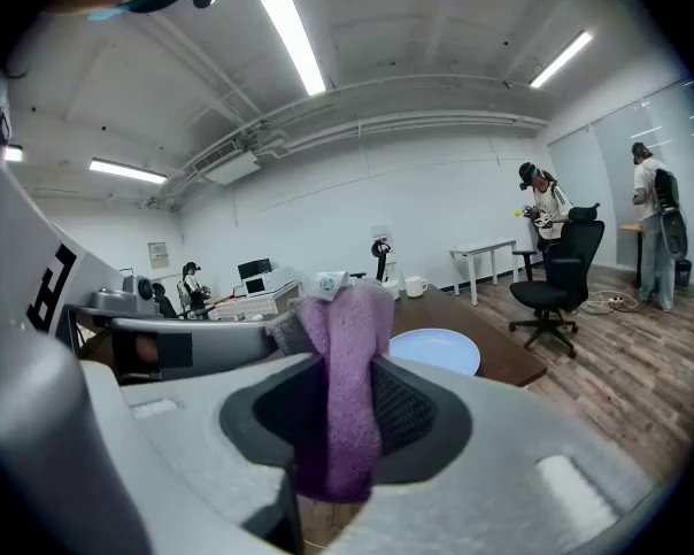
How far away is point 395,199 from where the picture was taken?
2.717 m

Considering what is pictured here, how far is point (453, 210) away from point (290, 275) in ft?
9.930

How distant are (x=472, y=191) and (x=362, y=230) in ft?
7.101

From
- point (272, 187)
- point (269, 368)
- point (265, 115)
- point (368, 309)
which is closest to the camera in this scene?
point (269, 368)

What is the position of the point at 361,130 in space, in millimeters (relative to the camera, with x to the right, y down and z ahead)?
(252, -2444, 2354)

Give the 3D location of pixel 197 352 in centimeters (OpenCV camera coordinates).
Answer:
(-8.1, 4.2, 7.3)

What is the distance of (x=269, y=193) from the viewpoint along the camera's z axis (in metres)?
2.972

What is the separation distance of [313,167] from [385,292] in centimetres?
343.0

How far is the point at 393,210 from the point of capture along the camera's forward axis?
2747mm

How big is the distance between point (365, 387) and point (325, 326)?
4.4 cm

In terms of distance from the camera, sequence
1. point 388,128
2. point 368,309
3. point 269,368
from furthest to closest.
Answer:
point 388,128 > point 368,309 > point 269,368

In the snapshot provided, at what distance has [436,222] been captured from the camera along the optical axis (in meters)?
2.684

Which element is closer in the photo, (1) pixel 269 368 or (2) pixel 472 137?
(1) pixel 269 368

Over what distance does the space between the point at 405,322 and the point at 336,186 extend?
2815 millimetres

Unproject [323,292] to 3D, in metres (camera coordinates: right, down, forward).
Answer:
(-0.015, 0.010, 0.112)

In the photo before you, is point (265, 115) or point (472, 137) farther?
point (472, 137)

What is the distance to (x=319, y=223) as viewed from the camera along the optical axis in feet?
9.611

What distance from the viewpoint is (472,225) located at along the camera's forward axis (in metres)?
2.608

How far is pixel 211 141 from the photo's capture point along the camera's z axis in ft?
6.331

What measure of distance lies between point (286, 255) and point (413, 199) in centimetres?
244.9

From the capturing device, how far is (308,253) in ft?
9.934

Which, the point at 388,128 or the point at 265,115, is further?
the point at 388,128

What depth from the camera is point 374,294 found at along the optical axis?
113 millimetres
